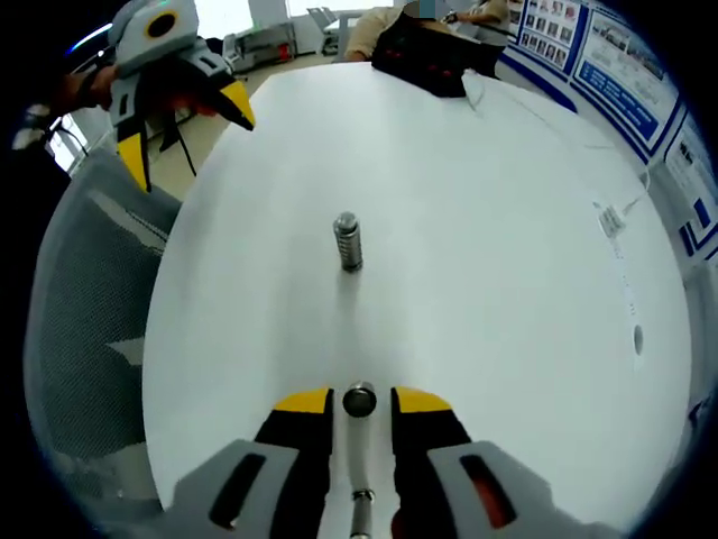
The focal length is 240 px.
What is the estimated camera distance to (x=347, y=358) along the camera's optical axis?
157mm

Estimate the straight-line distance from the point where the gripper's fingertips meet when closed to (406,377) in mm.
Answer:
37

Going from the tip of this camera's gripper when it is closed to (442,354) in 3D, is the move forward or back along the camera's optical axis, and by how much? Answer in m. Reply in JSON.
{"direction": "forward", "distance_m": 0.030}

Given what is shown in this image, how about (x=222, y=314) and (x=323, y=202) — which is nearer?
(x=222, y=314)

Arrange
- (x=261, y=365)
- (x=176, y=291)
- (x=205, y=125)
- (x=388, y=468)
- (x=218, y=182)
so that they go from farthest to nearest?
(x=205, y=125) > (x=218, y=182) > (x=176, y=291) > (x=261, y=365) > (x=388, y=468)

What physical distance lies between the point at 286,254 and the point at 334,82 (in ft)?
1.290

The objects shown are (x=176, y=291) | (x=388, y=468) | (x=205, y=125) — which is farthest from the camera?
(x=205, y=125)

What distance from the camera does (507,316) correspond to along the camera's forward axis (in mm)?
164

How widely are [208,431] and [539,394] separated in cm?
27.3

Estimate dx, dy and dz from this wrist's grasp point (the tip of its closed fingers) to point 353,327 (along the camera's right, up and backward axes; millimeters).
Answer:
(-11, 27, -40)

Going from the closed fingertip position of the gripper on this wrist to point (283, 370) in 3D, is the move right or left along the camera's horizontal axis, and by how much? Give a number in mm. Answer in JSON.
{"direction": "left", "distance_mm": 61}

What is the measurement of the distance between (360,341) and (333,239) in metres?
0.086

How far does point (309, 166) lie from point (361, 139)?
75 millimetres

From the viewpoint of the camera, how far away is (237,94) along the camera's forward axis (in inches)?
4.75

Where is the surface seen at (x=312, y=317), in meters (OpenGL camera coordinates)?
(-0.037, -0.029, -0.169)

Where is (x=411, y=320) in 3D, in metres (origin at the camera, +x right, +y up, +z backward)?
(0.035, -0.031, -0.166)

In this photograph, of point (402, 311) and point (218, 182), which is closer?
point (402, 311)

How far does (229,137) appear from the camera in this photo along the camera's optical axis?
0.913 ft

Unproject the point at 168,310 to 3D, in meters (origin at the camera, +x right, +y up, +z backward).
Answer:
(-0.190, -0.032, -0.172)

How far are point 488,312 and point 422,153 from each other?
188mm

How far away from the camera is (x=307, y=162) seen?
23.6 centimetres

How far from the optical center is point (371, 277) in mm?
180

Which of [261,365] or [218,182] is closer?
[261,365]

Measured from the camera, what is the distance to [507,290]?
173 mm

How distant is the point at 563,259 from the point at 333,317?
23.8cm

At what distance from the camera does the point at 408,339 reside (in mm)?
161

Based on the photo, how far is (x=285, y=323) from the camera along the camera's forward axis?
167 mm
